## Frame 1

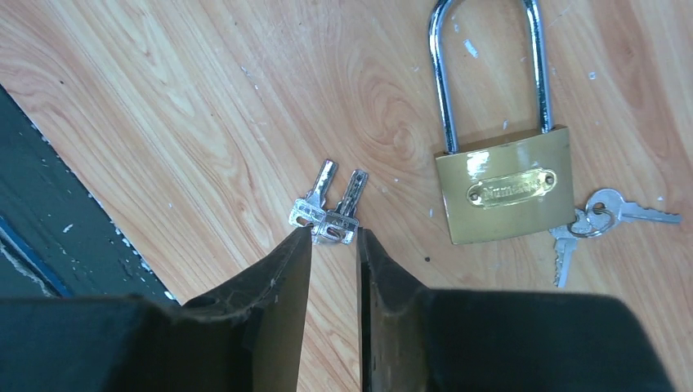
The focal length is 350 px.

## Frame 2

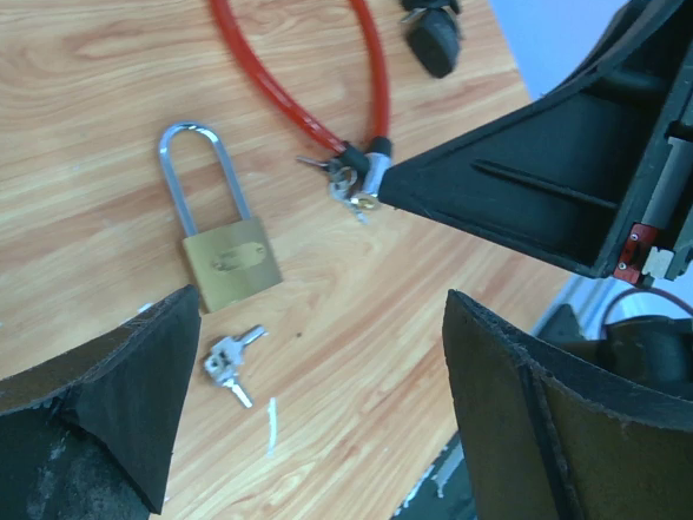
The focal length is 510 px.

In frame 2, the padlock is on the left.
